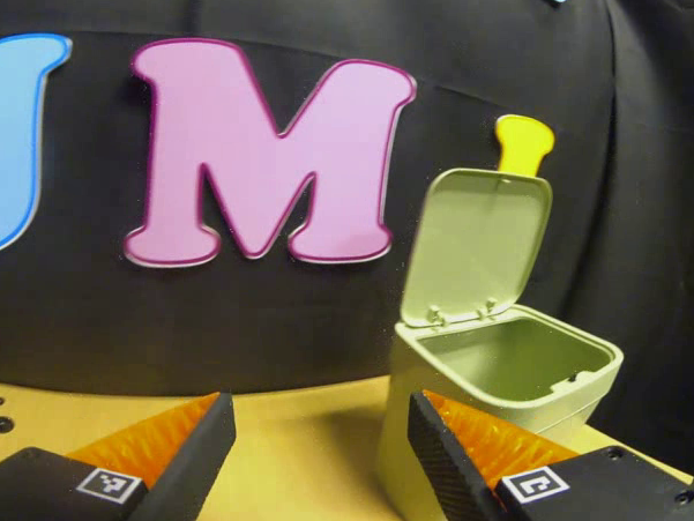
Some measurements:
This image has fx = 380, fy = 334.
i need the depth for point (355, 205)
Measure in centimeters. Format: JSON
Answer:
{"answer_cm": 48.8}
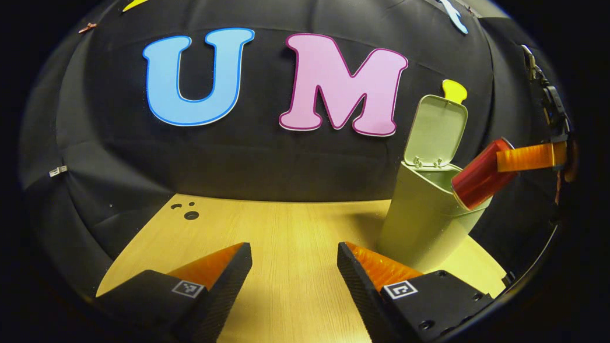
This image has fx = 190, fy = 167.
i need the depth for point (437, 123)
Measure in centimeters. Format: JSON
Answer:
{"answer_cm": 35.6}
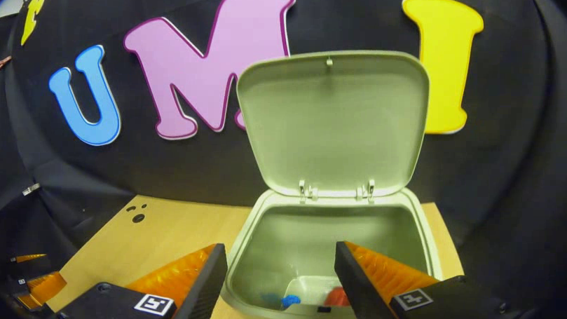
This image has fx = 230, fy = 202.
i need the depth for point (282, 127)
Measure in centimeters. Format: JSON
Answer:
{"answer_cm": 22.8}
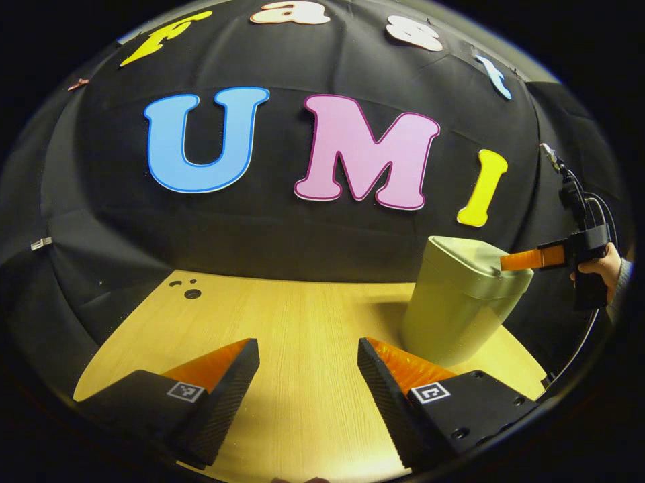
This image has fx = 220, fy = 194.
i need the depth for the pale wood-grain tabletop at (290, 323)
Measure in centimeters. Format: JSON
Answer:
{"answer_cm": 47.9}
